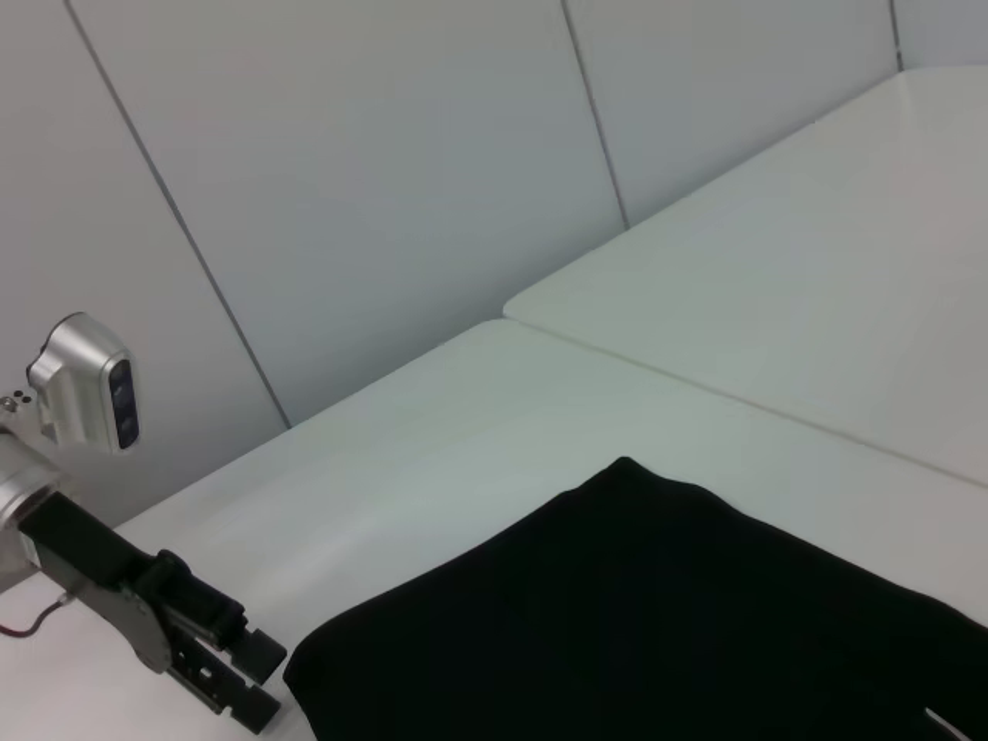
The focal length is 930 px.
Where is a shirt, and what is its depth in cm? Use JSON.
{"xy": [650, 618], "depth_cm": 44.6}
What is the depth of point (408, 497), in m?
0.63
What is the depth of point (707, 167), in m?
0.97
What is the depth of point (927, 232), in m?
0.70
